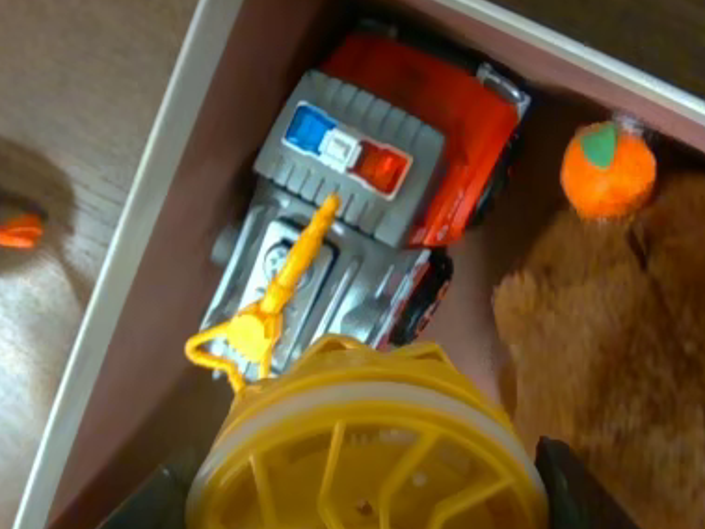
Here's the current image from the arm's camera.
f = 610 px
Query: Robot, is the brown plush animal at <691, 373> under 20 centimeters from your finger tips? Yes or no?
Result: Yes.
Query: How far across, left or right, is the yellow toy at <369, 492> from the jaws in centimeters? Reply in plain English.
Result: 0.4 centimeters right.
